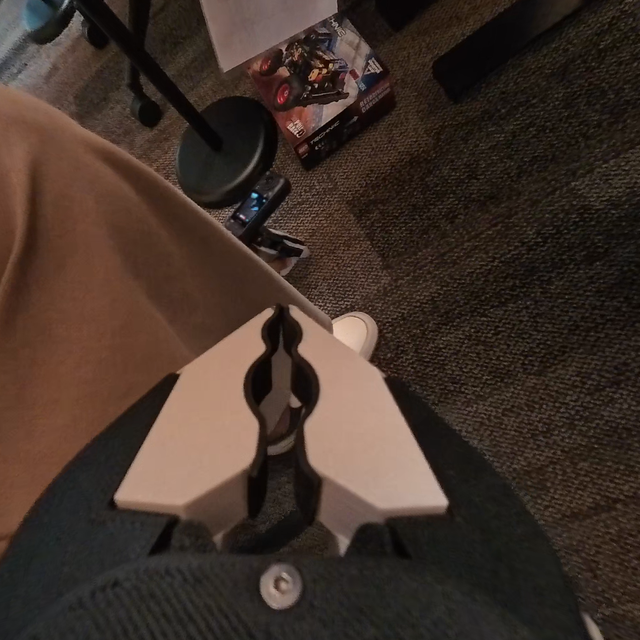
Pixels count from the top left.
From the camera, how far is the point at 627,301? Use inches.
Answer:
About 20.5 inches.
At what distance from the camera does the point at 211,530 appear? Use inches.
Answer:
It's 2.6 inches away.
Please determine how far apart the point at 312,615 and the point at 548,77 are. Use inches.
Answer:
approx 31.0 inches
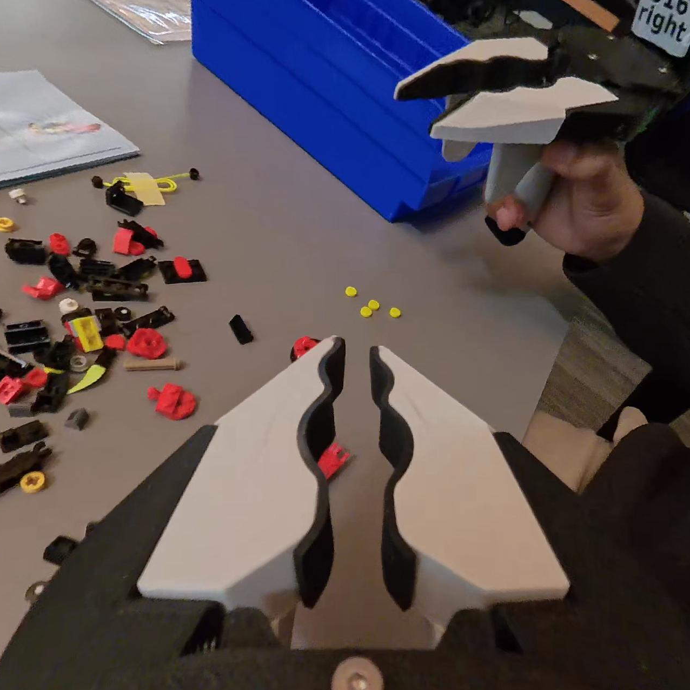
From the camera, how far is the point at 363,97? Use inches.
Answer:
About 14.3 inches.
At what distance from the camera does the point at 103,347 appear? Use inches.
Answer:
It's 8.8 inches away.
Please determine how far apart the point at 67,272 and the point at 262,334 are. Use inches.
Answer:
approx 4.1 inches
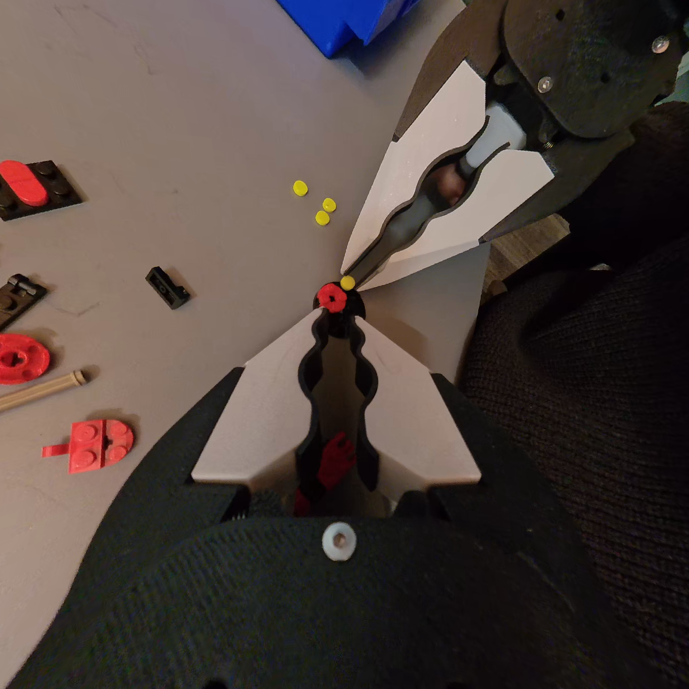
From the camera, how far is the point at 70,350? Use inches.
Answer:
About 4.1 inches.
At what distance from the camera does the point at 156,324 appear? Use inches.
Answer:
It's 4.6 inches away.
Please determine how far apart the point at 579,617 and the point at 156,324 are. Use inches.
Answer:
approx 5.7 inches
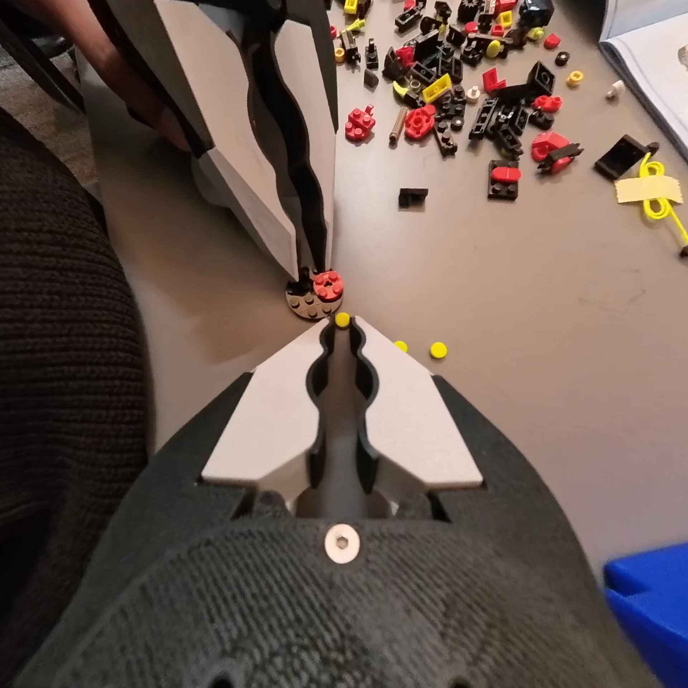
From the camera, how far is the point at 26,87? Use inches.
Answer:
About 46.3 inches.
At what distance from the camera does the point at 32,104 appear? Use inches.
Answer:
It's 45.4 inches away.
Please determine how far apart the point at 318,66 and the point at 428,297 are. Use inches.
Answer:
approx 4.7 inches
